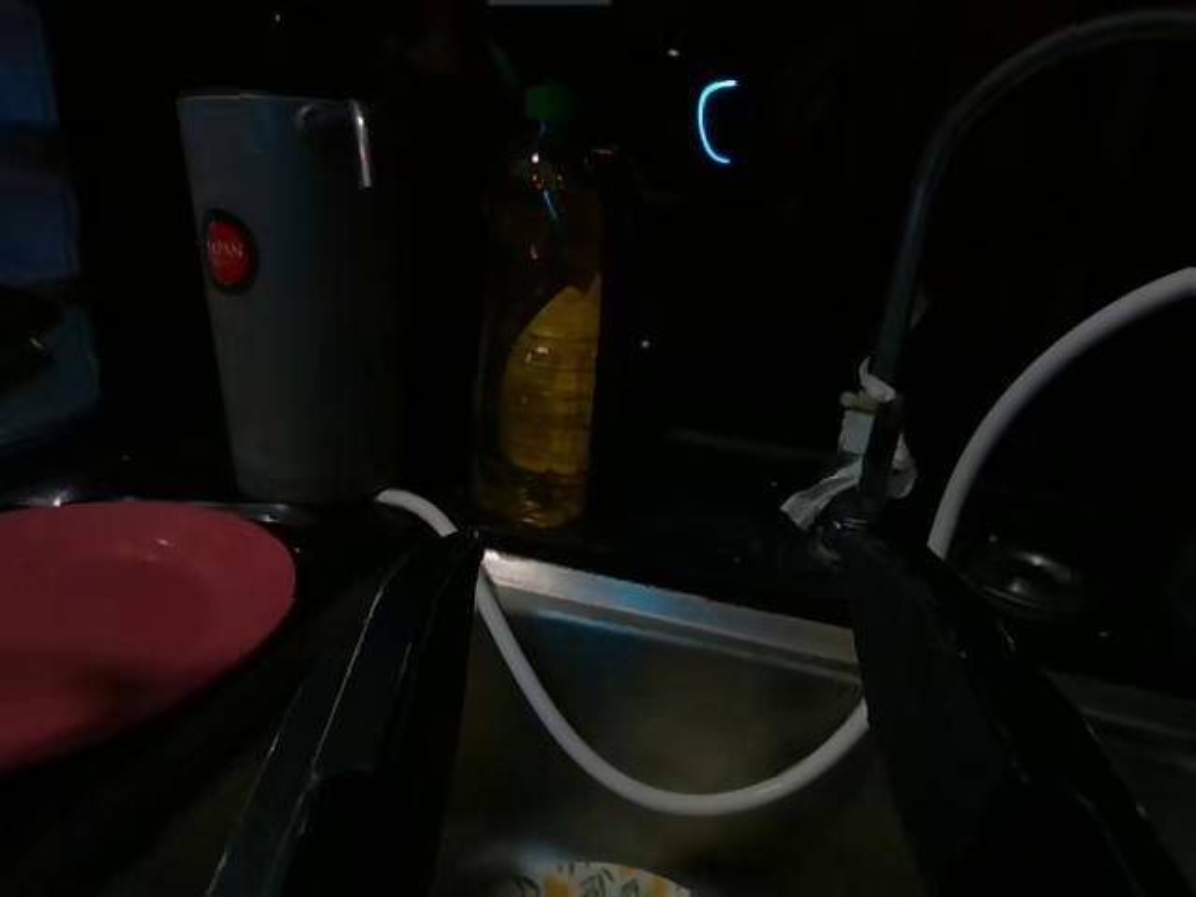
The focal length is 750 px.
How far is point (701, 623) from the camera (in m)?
0.427
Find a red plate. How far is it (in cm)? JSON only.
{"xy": [131, 598], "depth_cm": 36.9}
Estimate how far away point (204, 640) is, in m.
0.340
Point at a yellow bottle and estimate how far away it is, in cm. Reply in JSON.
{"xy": [546, 232], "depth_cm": 43.1}
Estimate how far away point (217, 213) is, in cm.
41.9
